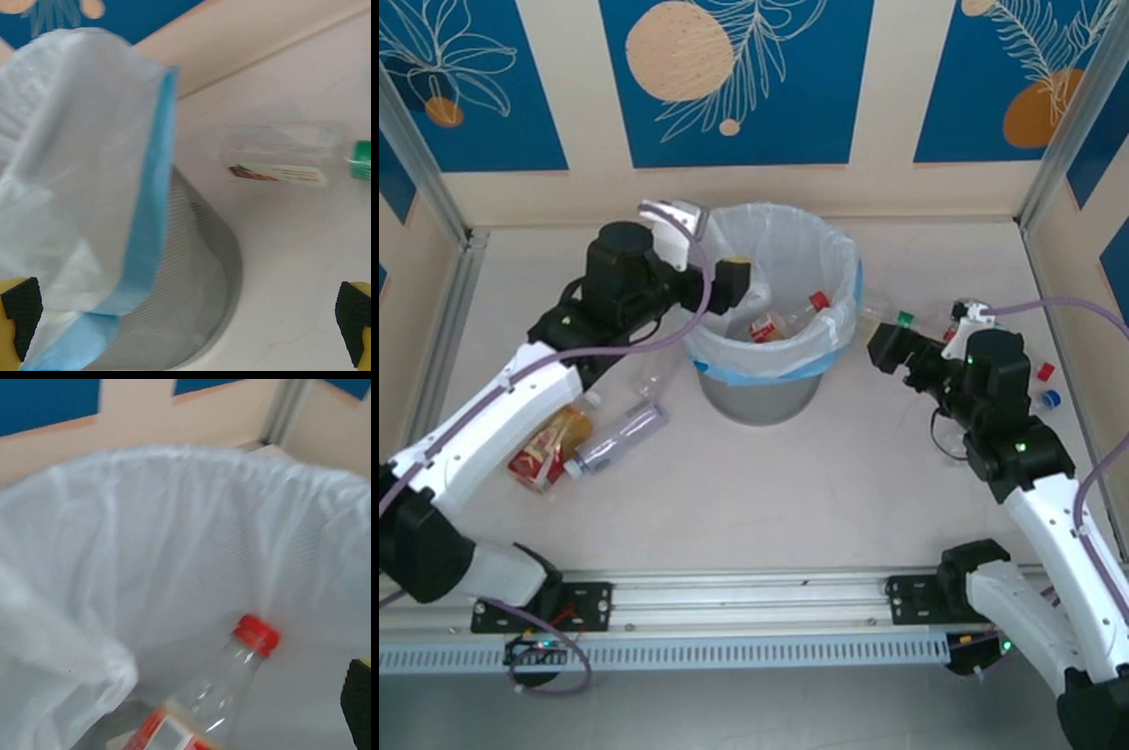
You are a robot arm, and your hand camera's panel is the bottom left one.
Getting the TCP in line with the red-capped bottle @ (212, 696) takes 0.055 m right and 0.154 m down.
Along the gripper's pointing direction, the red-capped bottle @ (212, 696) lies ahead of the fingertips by 0.134 m.
